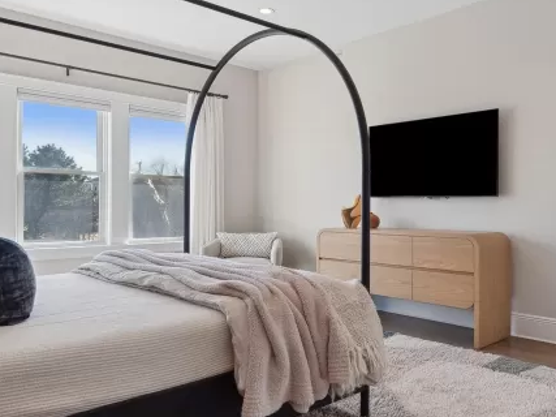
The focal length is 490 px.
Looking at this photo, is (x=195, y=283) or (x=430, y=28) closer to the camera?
(x=195, y=283)

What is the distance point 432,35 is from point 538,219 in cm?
175

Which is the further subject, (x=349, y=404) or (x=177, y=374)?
(x=349, y=404)

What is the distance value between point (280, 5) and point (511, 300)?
9.39ft

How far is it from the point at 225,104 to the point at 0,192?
2.25 meters

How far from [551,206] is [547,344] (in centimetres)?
95

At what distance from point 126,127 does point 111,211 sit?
2.68ft

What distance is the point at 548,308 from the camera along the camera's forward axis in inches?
125

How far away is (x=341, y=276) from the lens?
13.4ft

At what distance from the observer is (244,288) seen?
5.57 ft

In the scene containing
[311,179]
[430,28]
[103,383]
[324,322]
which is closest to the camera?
[103,383]

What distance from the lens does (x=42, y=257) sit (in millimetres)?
4413

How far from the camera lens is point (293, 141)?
5284 mm

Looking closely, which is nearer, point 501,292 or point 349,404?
point 349,404

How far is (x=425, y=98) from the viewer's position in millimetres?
3969

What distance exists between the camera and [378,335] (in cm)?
188

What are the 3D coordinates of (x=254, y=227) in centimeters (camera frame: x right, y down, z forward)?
(-24, 22, 572)

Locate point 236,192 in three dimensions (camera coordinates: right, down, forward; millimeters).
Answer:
(-433, -179, 5555)

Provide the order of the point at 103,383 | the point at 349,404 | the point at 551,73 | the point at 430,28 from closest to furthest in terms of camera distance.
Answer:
1. the point at 103,383
2. the point at 349,404
3. the point at 551,73
4. the point at 430,28

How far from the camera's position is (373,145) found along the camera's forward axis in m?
4.32

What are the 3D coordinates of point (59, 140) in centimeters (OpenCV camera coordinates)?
(-188, -60, 464)

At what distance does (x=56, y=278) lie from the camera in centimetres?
248

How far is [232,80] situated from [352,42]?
4.95ft
